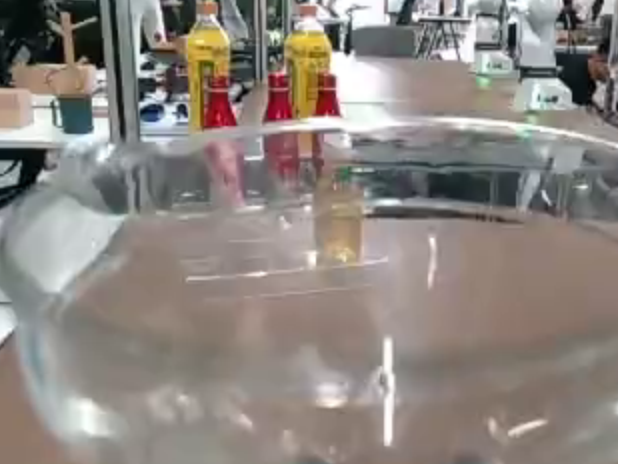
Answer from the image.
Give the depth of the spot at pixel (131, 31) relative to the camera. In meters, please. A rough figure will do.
It's roughly 1.36 meters from the lens.
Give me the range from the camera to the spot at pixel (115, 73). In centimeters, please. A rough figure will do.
Roughly 136 centimeters.
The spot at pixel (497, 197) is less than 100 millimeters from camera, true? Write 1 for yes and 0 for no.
0
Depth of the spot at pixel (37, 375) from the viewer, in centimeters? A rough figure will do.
Maybe 13 centimeters.
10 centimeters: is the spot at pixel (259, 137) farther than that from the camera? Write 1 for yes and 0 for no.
1
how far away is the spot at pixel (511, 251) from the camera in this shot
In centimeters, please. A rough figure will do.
21 centimeters or so.
